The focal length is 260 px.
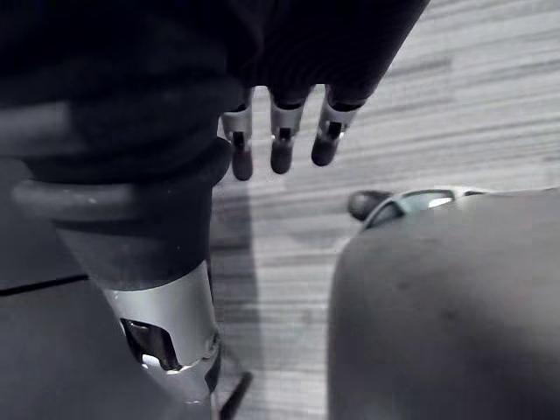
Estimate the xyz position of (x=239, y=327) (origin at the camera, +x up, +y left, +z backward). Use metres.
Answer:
(-0.273, 0.086, -0.669)

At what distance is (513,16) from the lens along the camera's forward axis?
1.594 ft

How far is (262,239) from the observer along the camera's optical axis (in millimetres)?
649

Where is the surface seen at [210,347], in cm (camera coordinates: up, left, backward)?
(-4.3, 2.1, -9.0)

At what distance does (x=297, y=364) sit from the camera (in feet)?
2.053

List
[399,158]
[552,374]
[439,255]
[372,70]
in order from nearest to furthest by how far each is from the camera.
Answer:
[552,374] → [372,70] → [439,255] → [399,158]

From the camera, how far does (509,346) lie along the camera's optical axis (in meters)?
0.071

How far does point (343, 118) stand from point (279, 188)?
0.501 m

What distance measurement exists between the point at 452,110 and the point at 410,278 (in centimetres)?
55.8

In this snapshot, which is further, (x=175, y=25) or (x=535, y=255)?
(x=535, y=255)

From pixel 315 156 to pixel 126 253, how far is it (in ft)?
0.494

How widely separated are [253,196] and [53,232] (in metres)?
0.458

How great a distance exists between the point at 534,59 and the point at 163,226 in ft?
2.373

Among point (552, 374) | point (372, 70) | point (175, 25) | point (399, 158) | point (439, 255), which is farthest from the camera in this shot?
point (399, 158)

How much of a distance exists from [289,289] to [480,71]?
59.0 centimetres

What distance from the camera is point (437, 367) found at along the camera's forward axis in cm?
7.9

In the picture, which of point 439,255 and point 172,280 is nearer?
point 172,280

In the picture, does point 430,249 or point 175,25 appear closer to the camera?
point 175,25

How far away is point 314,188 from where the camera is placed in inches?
23.97

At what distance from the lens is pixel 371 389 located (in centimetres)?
8.7

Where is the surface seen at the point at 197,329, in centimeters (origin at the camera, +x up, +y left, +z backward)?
(-3.4, 2.3, -8.1)

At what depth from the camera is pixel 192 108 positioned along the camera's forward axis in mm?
49

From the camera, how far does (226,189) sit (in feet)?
2.224
